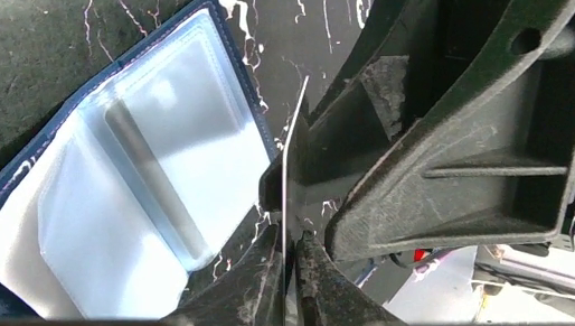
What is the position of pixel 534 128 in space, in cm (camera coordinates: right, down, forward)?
(8.1, -1.1, 15.7)

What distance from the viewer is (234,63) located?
0.23 meters

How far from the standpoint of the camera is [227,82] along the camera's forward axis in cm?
22.1

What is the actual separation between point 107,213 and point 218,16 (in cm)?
10.0

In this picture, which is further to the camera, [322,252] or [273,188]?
[273,188]

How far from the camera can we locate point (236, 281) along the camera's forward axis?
3.80 inches

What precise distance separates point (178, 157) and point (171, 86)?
2.9 cm

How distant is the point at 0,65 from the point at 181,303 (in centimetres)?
12.4

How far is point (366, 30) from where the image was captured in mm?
186

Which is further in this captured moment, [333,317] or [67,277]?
[67,277]

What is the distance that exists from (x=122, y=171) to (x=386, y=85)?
0.10 metres

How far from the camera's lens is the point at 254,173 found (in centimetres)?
24.6

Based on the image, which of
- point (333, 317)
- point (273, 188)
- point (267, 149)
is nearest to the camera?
point (333, 317)

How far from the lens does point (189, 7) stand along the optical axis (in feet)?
0.68

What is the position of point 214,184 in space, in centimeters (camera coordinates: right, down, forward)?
(-3.3, 1.0, 22.3)

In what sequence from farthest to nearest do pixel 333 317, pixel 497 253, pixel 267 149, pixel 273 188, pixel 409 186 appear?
1. pixel 497 253
2. pixel 267 149
3. pixel 273 188
4. pixel 409 186
5. pixel 333 317

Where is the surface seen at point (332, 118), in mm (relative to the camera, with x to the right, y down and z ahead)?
(16, -16, 171)

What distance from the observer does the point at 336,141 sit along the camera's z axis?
0.17 meters

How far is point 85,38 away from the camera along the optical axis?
0.17 meters

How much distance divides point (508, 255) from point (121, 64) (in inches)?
30.11

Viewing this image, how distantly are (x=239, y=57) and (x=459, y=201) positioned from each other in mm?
129

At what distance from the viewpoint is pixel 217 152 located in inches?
8.72
